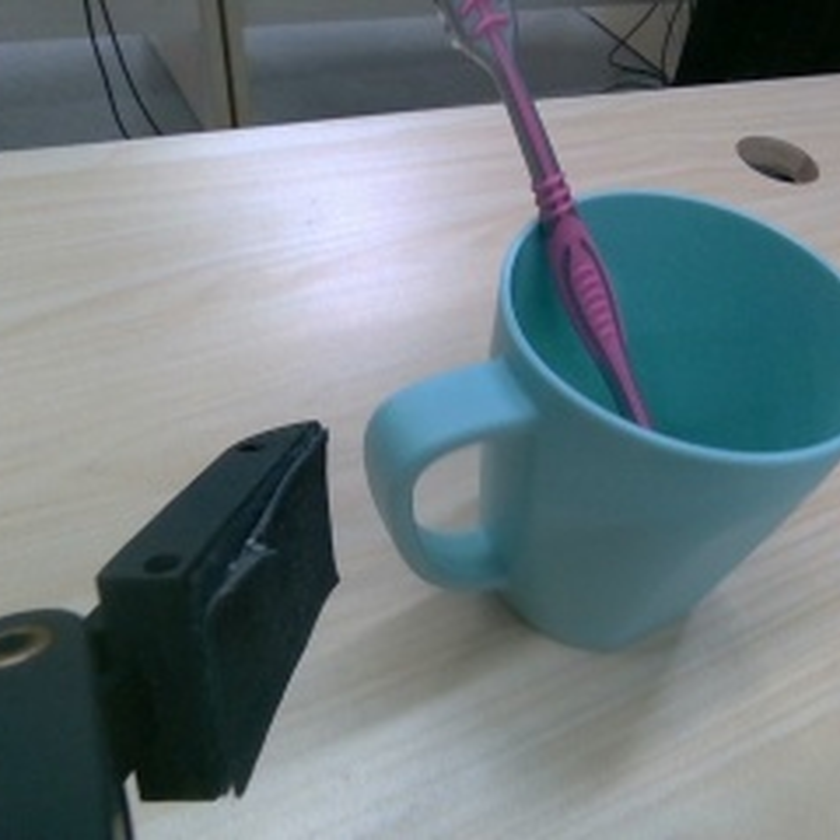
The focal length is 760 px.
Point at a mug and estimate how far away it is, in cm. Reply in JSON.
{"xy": [691, 474], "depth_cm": 14.2}
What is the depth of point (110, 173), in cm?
32.1
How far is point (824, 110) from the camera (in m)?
0.491
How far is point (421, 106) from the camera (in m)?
1.673
